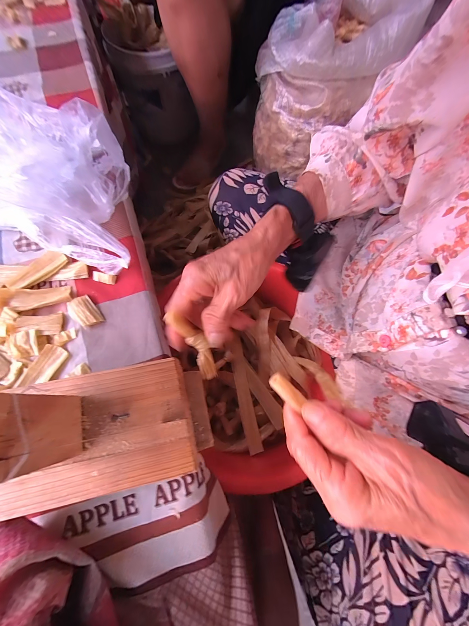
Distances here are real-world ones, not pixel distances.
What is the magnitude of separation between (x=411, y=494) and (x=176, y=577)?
0.606 ft

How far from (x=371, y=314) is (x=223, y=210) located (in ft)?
0.84

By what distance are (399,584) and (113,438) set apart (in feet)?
0.84

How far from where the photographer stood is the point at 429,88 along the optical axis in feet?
0.52

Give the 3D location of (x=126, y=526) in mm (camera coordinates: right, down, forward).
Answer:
(-88, 174, 191)

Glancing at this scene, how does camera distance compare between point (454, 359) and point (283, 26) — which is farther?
point (283, 26)

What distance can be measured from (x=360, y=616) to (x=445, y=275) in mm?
274

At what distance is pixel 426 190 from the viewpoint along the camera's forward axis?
0.739 ft

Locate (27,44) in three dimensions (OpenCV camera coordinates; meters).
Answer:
(-0.377, -0.489, 0.426)

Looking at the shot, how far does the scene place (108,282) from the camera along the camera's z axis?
26.6cm

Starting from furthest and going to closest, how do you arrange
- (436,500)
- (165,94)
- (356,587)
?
(165,94), (356,587), (436,500)

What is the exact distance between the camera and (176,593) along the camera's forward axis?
0.17 metres

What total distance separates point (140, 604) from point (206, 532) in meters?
0.06

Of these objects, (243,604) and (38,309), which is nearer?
(243,604)

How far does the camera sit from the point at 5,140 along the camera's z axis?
269 millimetres

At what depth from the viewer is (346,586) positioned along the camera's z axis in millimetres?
209

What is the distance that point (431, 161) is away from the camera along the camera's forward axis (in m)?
0.20

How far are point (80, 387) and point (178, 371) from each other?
0.257 ft

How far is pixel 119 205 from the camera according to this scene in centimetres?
29.7

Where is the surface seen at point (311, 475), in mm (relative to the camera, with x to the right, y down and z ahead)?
(49, 102, 147)

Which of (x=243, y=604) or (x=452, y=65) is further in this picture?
(x=243, y=604)

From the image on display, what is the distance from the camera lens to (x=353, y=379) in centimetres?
30.4

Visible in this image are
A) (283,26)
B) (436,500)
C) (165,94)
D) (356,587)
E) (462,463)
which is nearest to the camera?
(436,500)
